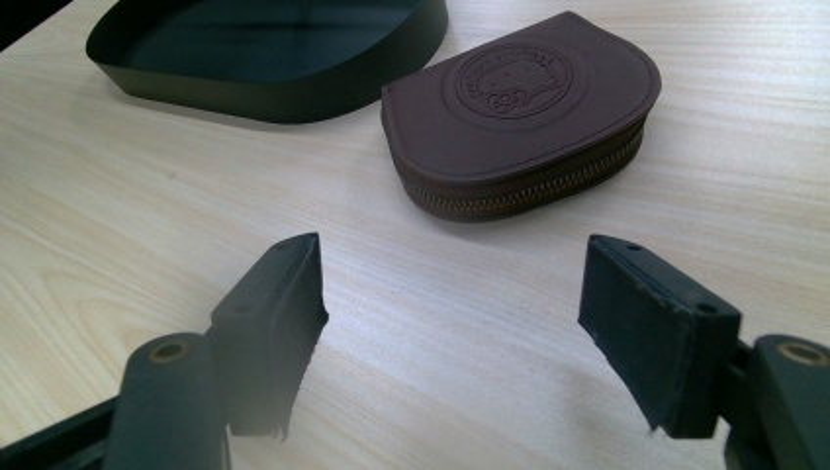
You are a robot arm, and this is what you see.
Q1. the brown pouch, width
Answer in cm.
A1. 10.8

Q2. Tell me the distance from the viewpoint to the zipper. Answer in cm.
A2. 16.3

